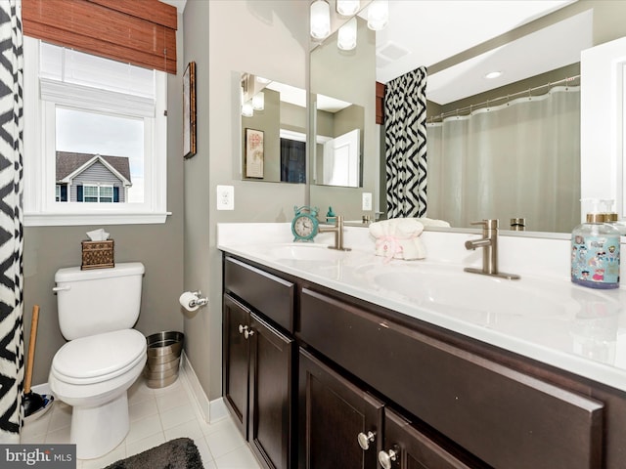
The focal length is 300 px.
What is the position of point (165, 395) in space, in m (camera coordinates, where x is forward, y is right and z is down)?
(1.78, -0.87, 0.95)

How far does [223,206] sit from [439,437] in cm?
132

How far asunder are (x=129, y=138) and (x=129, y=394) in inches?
61.9

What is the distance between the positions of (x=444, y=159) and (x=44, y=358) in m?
2.34

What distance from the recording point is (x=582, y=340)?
1.30 feet

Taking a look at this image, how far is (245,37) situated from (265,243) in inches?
42.5

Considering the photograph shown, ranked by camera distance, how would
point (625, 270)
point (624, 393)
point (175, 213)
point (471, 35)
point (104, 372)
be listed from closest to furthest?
point (624, 393), point (625, 270), point (471, 35), point (104, 372), point (175, 213)

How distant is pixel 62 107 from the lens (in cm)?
173

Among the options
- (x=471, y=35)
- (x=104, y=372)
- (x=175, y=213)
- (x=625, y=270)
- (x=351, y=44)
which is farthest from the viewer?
(x=175, y=213)

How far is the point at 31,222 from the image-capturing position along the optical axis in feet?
5.39

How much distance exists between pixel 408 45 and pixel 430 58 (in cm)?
16

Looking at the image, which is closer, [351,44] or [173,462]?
[173,462]

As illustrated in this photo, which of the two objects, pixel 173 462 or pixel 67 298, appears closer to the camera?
pixel 173 462

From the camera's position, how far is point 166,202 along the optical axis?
2.01m

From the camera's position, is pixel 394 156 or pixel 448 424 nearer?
pixel 448 424

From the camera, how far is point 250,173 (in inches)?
63.4

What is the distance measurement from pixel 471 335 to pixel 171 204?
6.57 feet

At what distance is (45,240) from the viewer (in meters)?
1.70

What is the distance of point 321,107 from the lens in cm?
175

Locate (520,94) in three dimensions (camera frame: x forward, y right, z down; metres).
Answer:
(0.90, 0.63, -0.42)

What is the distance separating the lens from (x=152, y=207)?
1.97 m

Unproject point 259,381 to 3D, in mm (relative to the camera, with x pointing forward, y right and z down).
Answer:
(1134, -201, 555)

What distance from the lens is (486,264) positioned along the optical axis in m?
0.90
